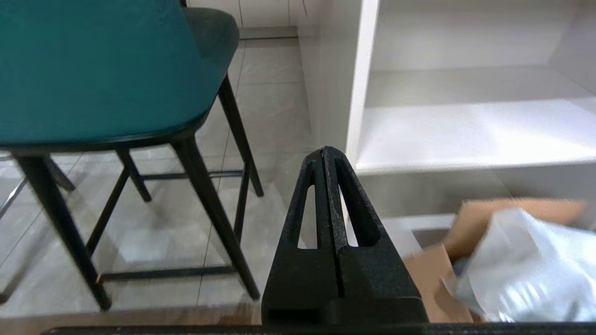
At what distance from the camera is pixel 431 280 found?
62.2cm

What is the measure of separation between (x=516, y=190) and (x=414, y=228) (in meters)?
0.356

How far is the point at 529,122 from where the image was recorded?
22.25 inches

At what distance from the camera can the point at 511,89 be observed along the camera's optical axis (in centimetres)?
65.0

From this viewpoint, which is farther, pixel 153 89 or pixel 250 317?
pixel 250 317

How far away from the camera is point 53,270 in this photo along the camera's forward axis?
2.847 feet

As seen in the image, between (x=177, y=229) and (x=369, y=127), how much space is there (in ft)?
2.346

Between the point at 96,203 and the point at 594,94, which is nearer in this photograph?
the point at 594,94

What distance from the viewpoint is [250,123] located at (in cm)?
138.7

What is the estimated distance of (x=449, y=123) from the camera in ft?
1.862

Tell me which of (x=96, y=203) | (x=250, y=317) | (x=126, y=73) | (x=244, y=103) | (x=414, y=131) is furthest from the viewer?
(x=244, y=103)

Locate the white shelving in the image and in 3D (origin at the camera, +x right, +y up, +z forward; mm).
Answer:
(465, 130), at (310, 69, 550)

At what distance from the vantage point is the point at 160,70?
1.178 feet

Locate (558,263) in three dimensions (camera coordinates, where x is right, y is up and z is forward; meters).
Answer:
(0.327, -0.120, 0.370)

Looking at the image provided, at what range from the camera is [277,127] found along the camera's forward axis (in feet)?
4.444

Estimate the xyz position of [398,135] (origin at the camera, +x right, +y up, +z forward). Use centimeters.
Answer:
(18.2, 5.9, 54.6)

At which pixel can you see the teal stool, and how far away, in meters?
[102,70], 0.327 meters

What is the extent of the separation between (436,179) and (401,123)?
0.434 m

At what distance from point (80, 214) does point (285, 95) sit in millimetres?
1016
